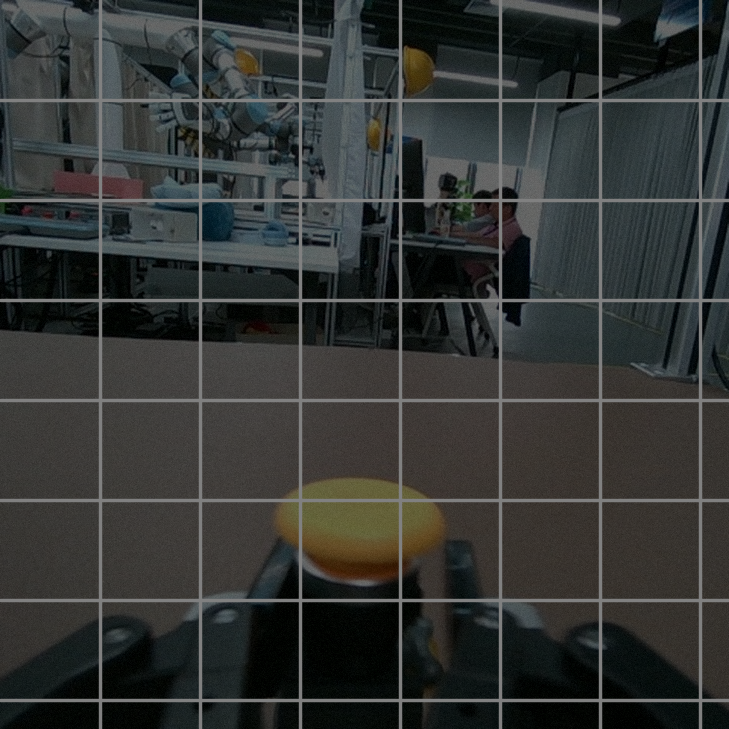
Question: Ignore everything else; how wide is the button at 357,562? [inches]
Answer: 1.5 inches

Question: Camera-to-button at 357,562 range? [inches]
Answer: 4.8 inches

